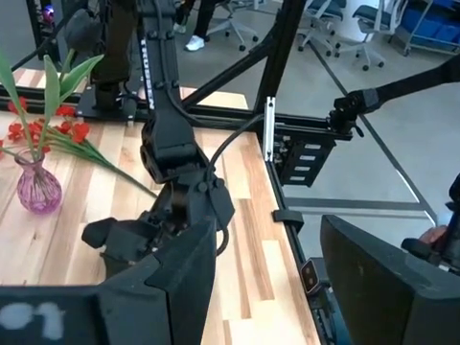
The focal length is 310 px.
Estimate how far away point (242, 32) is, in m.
3.396
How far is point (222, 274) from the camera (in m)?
0.501
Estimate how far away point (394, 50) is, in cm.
454.1
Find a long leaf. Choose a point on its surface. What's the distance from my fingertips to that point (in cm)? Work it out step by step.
Where the fingertips would meet: pixel (272, 229), depth: about 11.0 cm
Long leaf: pixel (79, 73), depth: about 39.1 cm
Ahead = object depth - fingertip depth = 39.1 - 11.0 = 28.1 cm
Right of the fingertips: about -21.9 cm
Down from the fingertips: about -14.9 cm
Total distance = sqrt(ahead^2 + right^2 + down^2) = sqrt(28.1^2 + (-21.9)^2 + (-14.9)^2) = 38.6 cm
